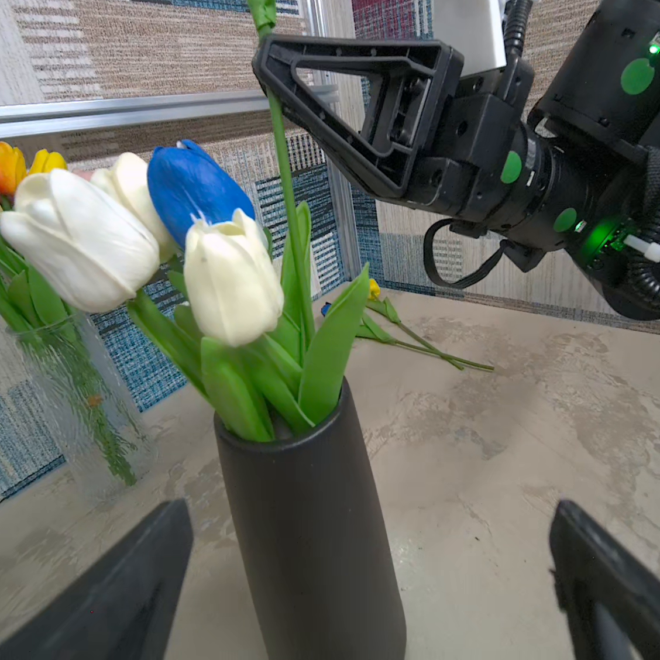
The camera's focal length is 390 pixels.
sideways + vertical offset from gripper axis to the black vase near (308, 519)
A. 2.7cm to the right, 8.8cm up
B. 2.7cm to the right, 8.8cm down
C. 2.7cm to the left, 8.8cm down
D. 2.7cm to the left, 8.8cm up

C.

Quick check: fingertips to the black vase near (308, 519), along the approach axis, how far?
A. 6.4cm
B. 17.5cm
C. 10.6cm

A.

